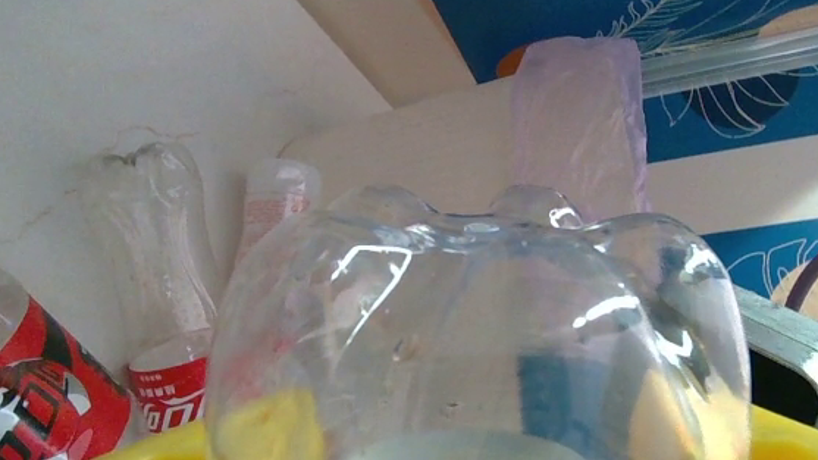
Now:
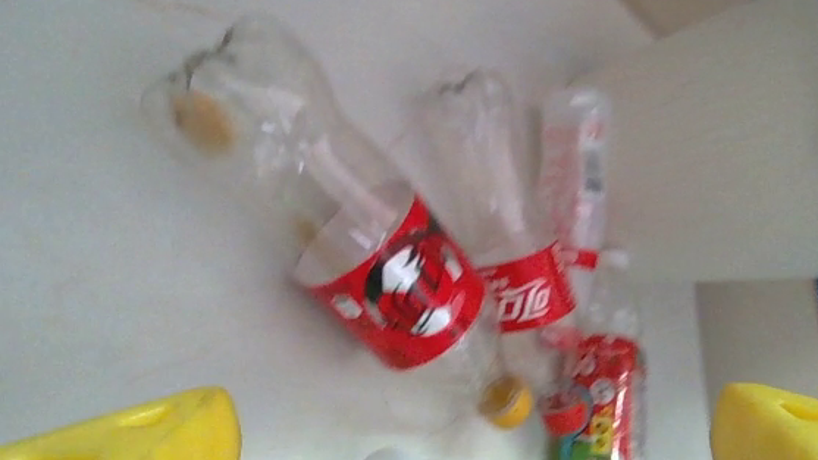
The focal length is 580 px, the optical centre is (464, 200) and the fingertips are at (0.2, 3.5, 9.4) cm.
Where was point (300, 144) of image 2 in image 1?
out of view
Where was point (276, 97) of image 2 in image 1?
out of view
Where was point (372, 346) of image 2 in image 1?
out of view
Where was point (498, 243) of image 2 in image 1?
[169, 339]
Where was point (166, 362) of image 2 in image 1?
out of view
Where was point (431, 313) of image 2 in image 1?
out of view
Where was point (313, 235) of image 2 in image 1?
out of view
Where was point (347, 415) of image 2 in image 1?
out of view
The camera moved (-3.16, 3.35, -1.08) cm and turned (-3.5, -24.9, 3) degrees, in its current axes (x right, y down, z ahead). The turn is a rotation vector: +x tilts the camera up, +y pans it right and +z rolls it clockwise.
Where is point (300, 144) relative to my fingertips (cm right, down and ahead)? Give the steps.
Same point in image 1: out of view, so can't triangulate
Depth by eye ≈ 23.7 cm
Right of the camera = (x - centre x) * depth / focal length = (300 - 464) * 23.7 / 580 = -6.7 cm
Down from the camera = (y - centre y) * depth / focal length = (144 - 200) * 23.7 / 580 = -2.3 cm
Offset = (right, down, depth) - fingertips = (-6.7, -2.3, 23.7) - (0.2, 3.5, 9.4) = (-6.9, -5.8, 14.3) cm
Between the fingers? no
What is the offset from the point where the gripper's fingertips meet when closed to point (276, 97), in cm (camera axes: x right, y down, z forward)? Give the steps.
Same point in image 1: out of view, so can't triangulate
Depth by eye ≈ 22.7 cm
Right of the camera = (x - centre x) * depth / focal length = (276 - 464) * 22.7 / 580 = -7.4 cm
Down from the camera = (y - centre y) * depth / focal length = (97 - 200) * 22.7 / 580 = -4.0 cm
Offset = (right, down, depth) - fingertips = (-7.4, -4.0, 22.7) - (0.2, 3.5, 9.4) = (-7.6, -7.5, 13.3) cm
Between the fingers? no
